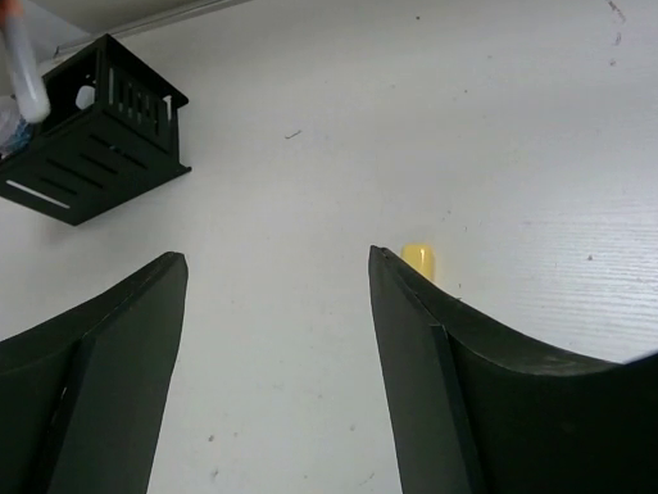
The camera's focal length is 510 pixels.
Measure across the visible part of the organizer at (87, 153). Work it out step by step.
Actual size: about 20.8 cm
Edges: (43, 213), (158, 75)
Apparent size = sqrt((158 - 43)^2 + (213 - 75)^2) = 180 px
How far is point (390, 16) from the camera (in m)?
0.507
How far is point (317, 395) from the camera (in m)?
0.388
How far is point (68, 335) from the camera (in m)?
0.084
